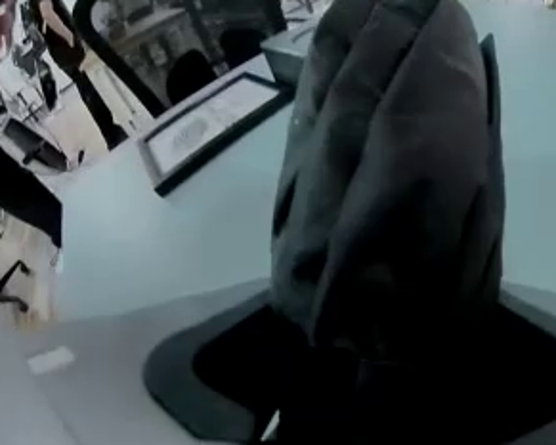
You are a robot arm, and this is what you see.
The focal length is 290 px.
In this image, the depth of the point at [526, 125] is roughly 0.18 m.
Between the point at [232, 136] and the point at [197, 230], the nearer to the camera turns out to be the point at [197, 230].
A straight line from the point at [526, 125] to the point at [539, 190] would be 0.08 m long.
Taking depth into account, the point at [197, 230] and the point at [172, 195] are 0.07 m apart.
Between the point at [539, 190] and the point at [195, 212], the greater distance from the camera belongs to the point at [195, 212].
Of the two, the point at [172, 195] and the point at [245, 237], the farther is the point at [172, 195].
